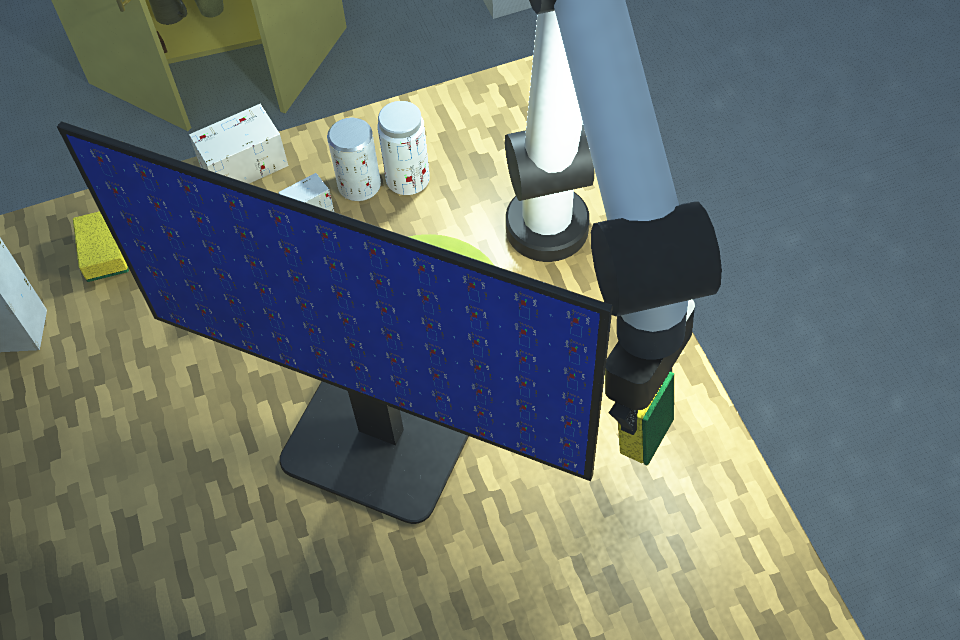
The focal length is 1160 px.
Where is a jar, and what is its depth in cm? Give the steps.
Pixel: (403, 147)
Edge pixels: (381, 151), (425, 144)
Apparent span = √((425 − 381)² + (151 − 144)²) = 45 px
Physical span ≈ 6.4 cm
Depth = focal length × physical span / apparent span = 1160 × 6.4 / 45 = 165.0 cm
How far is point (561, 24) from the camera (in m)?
1.17
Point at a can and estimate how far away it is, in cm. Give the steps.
Pixel: (354, 159)
Edge pixels: (347, 118), (360, 200)
Apparent span = √((360 − 347)² + (200 − 118)²) = 83 px
Physical span ≈ 12.9 cm
Depth = focal length × physical span / apparent span = 1160 × 12.9 / 83 = 180.3 cm
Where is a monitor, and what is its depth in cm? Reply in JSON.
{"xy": [359, 327], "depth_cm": 127.4}
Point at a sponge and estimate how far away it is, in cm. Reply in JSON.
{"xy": [97, 248], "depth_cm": 169.1}
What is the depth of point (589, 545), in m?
1.47
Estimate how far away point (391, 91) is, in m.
2.94
